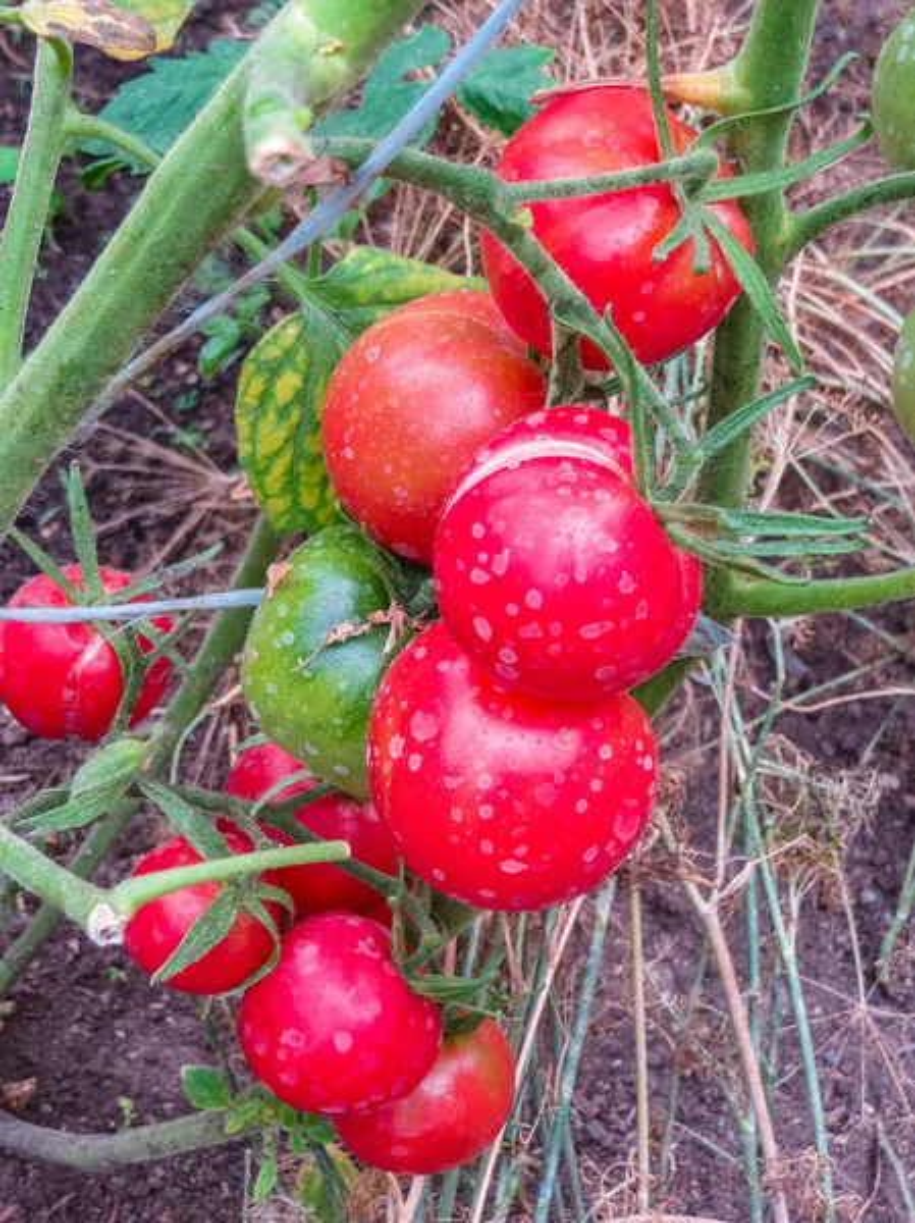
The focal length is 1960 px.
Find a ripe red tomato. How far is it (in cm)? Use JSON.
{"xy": [563, 569], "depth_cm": 37.3}
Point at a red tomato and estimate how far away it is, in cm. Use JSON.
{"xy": [504, 781], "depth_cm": 40.2}
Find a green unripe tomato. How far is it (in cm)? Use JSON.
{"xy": [316, 661], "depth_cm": 48.5}
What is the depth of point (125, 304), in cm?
36.8
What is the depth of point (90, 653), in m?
0.550
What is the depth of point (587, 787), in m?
0.404
